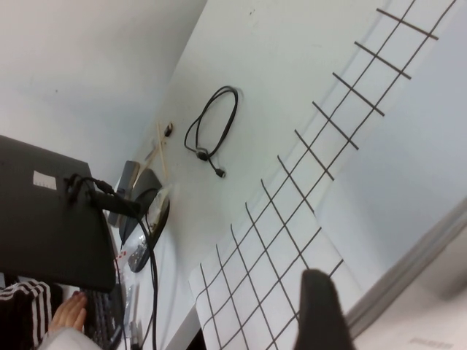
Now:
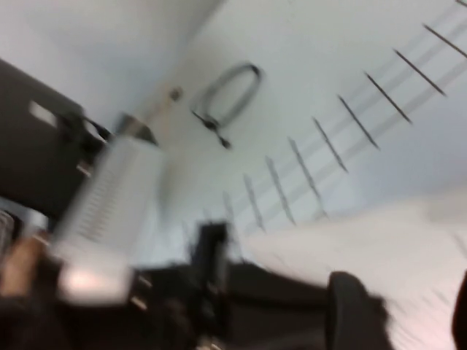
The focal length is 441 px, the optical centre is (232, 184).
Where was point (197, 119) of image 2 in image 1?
[190, 153]
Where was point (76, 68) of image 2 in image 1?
[76, 128]
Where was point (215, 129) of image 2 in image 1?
[208, 159]
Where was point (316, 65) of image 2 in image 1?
[286, 75]
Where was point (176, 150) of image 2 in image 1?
[178, 188]
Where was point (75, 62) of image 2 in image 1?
[72, 123]
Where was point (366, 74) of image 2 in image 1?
[333, 74]
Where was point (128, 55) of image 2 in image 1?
[120, 103]
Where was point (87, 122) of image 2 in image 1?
[90, 181]
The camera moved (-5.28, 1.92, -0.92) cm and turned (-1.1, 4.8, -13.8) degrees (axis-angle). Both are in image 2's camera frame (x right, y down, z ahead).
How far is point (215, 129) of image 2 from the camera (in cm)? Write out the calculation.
In image 1: (208, 159)
Lens distortion: small
Corrected for the turn = (208, 159) rotated by (1.1, -4.8, 13.8) degrees = (179, 141)
Parallax in x = 179 - 215 = -36 px
Pixels from centre = 179 - 232 = -53 px
Depth = (focal length * move right - pixels from centre * move ahead) / parallax = (441 * (-5.28) - (-53) * (-0.92)) / (-36) = (-2328.48 - 48.76) / (-36) = -2377.24 / (-36) = 66.0 cm
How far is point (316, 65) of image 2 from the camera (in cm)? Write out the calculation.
In image 1: (286, 75)
Lens distortion: small
Corrected for the turn = (286, 75) rotated by (1.1, -4.8, 13.8) degrees = (275, 79)
Parallax in x = 275 - 316 = -41 px
Pixels from centre = 275 - 232 = 43 px
Depth = (focal length * move right - pixels from centre * move ahead) / parallax = (441 * (-5.28) - 43 * (-0.92)) / (-41) = (-2328.48 - (-39.56)) / (-41) = -2288.92 / (-41) = 55.8 cm
